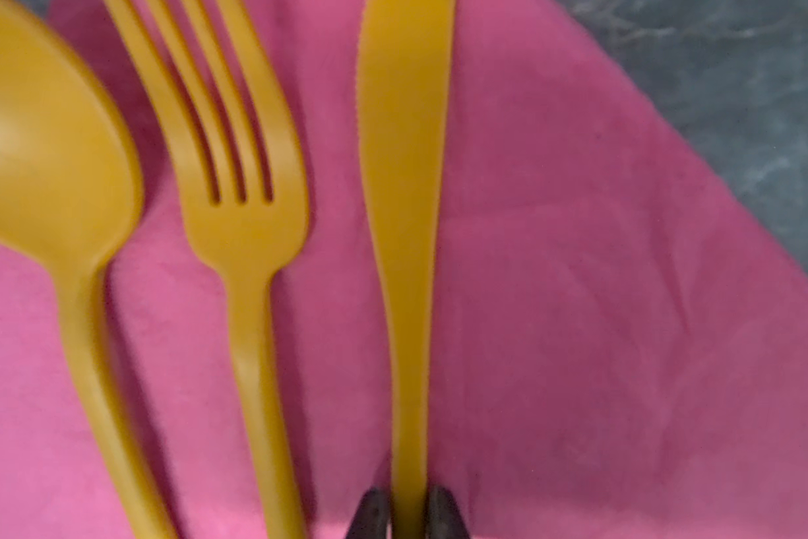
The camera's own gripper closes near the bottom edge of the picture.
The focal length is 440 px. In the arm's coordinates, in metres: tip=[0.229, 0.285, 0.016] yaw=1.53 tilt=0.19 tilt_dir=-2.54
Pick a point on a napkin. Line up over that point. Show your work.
Napkin: at (622, 326)
Spot straight below the gripper: (401, 514)
Gap right in the picture ≈ 0.039 m
Gap up in the picture ≈ 0.043 m
Picture right, in the arm's axes = (cos(yaw), sin(yaw)) = (cos(1.53), sin(1.53)) = (0.041, 0.999)
Picture up, in the arm's axes = (-sin(yaw), cos(yaw)) = (-0.999, 0.041)
Move = gap right × picture right + gap up × picture up = 0.039 × (0.041, 0.999) + 0.043 × (-0.999, 0.041) = (-0.041, 0.041) m
Target = tip + move = (0.229, 0.285) + (-0.041, 0.041) = (0.188, 0.326) m
Length of the move = √((-0.041)² + 0.041²) = 0.058 m
Already lined up (within 0.02 m)? 0.058 ≥ 0.02, so no
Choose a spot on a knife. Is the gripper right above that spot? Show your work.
Knife: at (403, 120)
Spot straight below the gripper: (401, 514)
Gap right in the picture ≈ 0.001 m
Gap up in the picture ≈ 0.076 m
Picture right, in the arm's axes = (cos(yaw), sin(yaw)) = (cos(1.53), sin(1.53)) = (0.041, 0.999)
Picture up, in the arm's axes = (-sin(yaw), cos(yaw)) = (-0.999, 0.041)
Move = gap right × picture right + gap up × picture up = 0.001 × (0.041, 0.999) + 0.076 × (-0.999, 0.041) = (-0.076, 0.004) m
Target = tip + move = (0.229, 0.285) + (-0.076, 0.004) = (0.153, 0.289) m
Length of the move = √((-0.076)² + 0.004²) = 0.076 m
Lined up (within 0.02 m)? 0.076 ≥ 0.02, so no
